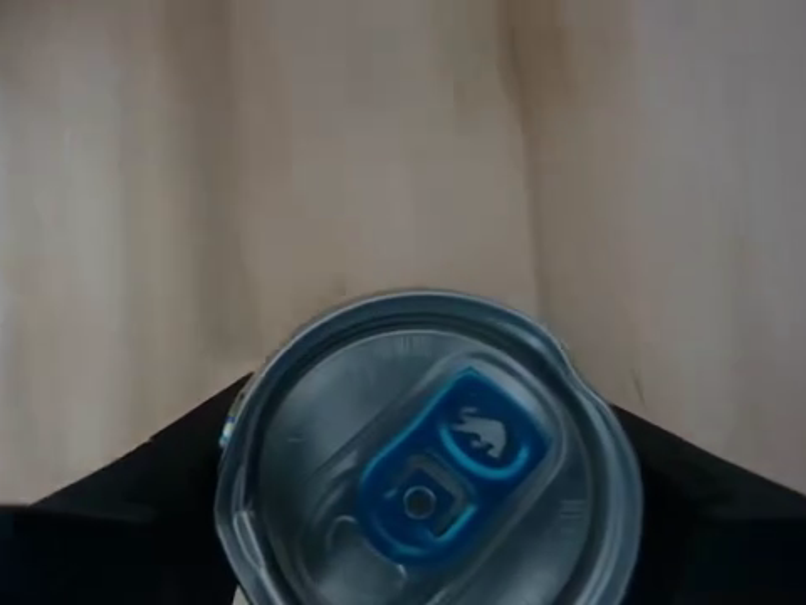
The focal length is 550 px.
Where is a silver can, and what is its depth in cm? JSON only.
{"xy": [430, 478], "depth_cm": 6.3}
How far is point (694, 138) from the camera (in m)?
0.199
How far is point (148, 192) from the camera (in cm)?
23.5
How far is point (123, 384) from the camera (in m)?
0.233
